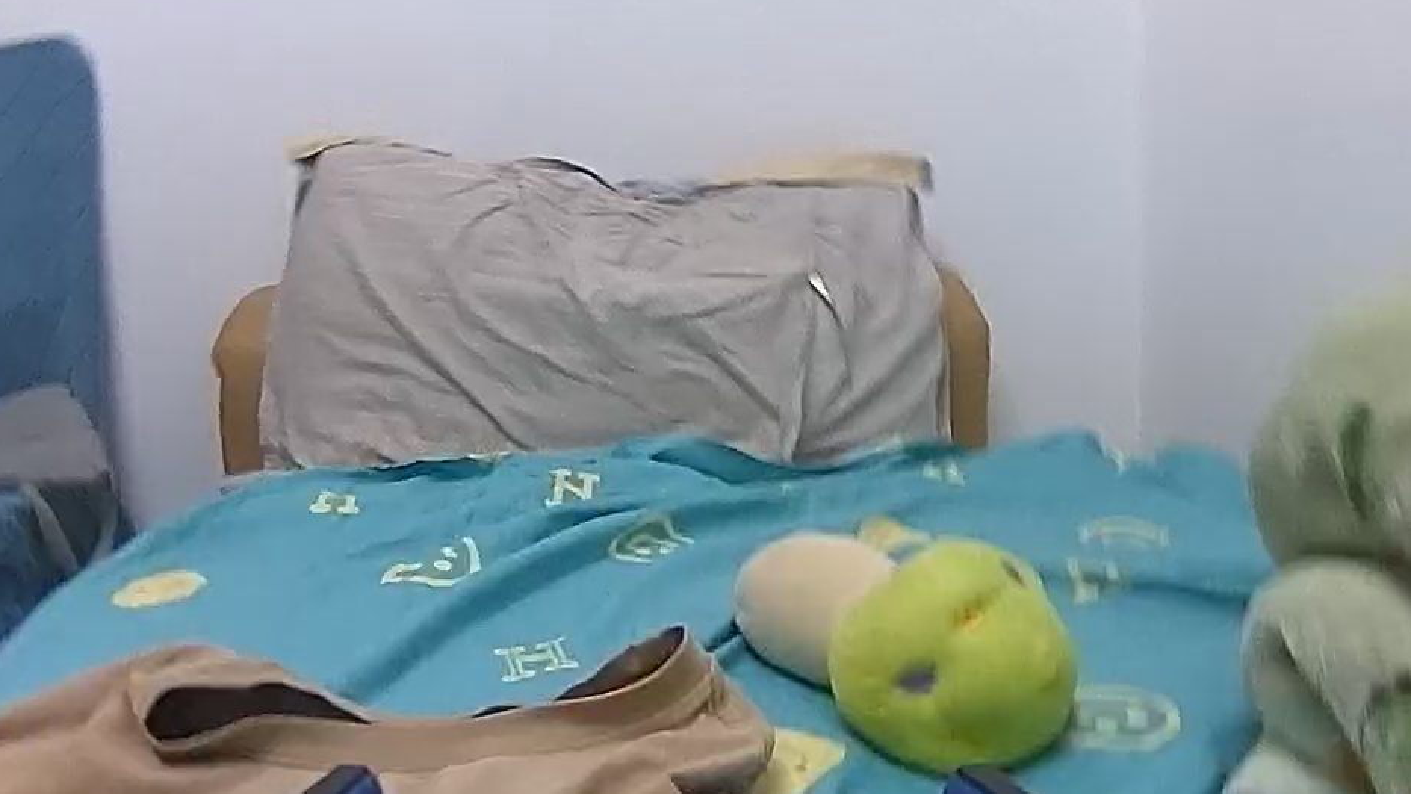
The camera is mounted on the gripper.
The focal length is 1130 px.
Compared with the grey pillow at 457,306, is the green plush toy on the right or the left in the picture?
Answer:
right
Compared to the green plush toy, is the grey pillow at 457,306 down or up on screen?
Answer:
up
How does the grey pillow at 457,306 compare with the green plush toy in distance from the camera? Answer farther or closer.
Answer:
farther
From this view, does the green plush toy appear narrower than 0.23 meters?
Answer:
yes
